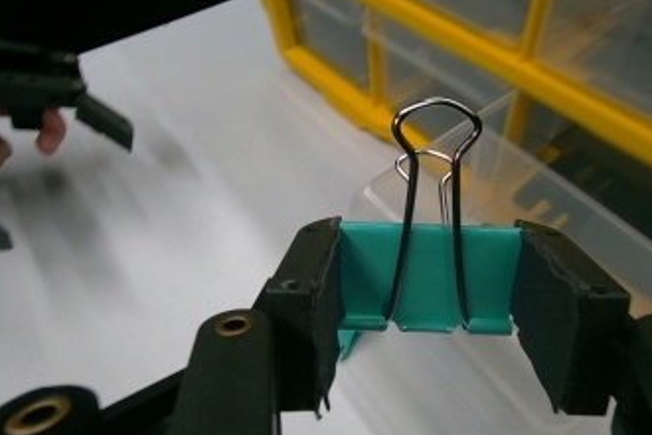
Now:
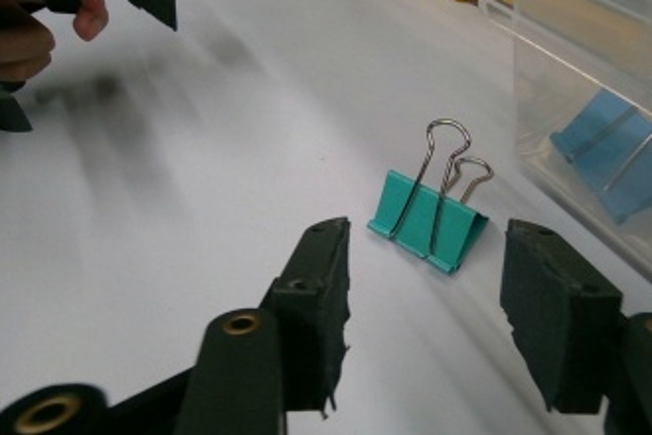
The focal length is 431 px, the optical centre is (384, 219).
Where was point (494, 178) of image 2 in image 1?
hidden
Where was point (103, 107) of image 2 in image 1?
[52, 201]
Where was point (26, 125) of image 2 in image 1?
[7, 245]
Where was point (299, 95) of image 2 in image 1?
[231, 203]
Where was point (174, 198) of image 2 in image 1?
[126, 292]
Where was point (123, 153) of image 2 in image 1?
[75, 248]
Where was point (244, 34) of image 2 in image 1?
[183, 139]
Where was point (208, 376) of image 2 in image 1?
on the gripper
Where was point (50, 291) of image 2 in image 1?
[12, 377]
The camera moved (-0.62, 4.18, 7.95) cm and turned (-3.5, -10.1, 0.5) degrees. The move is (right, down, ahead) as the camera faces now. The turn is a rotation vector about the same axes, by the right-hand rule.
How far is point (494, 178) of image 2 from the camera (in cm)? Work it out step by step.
In image 1: hidden, so can't triangulate
Estimated depth: about 19.2 cm
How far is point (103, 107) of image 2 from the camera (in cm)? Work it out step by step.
In image 1: (52, 201)
Lens distortion: small
Without the rotation = (52, 201) rotated by (3.5, 10.1, -0.5) degrees = (158, 180)
Shift in y = 180 - 107 = 73 px
Pixels from centre = 180 - 219 = -39 px
Depth = (focal length * move down - pixels from centre * move ahead) / shift = (431 * 4.18 - (-39) * 7.95) / 73 = (1801.58 - (-310.05)) / 73 = 2111.63 / 73 = 28.9 cm
